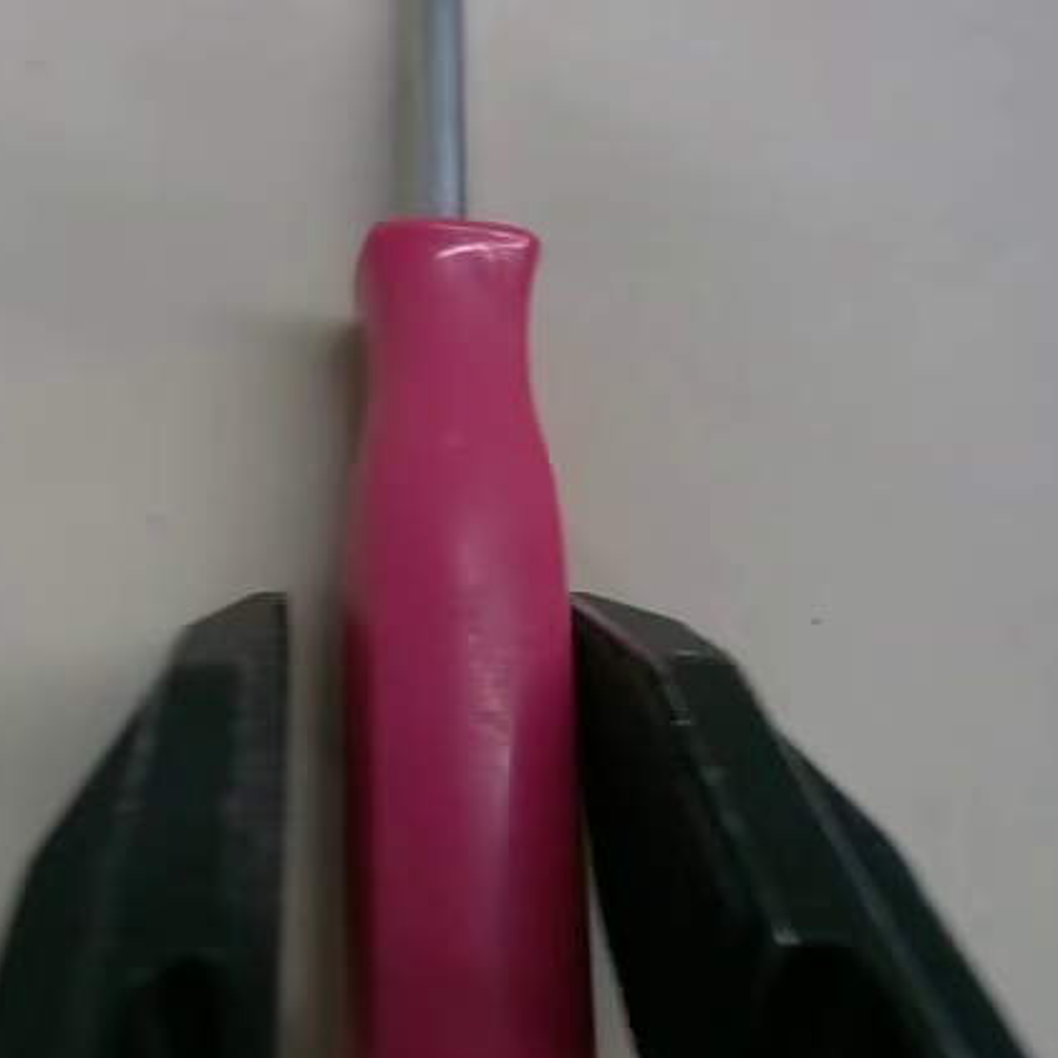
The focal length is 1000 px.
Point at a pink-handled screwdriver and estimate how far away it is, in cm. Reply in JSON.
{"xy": [469, 950], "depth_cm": 7.6}
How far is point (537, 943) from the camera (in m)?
0.077
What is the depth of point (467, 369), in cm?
9.5
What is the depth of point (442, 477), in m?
0.090
